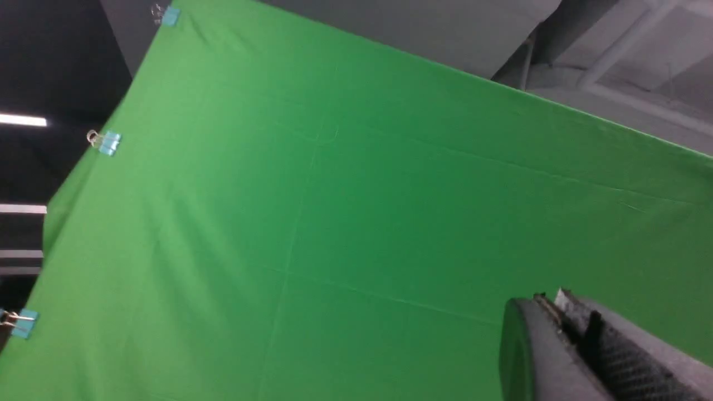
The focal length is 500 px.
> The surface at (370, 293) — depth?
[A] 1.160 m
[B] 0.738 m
B
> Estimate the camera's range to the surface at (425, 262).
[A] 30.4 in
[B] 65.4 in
A
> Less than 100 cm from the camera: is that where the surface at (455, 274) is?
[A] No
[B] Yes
B
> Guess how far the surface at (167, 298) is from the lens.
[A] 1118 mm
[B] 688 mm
B
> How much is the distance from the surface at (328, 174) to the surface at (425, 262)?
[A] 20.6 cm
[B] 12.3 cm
A
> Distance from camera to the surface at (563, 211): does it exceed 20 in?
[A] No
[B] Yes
B
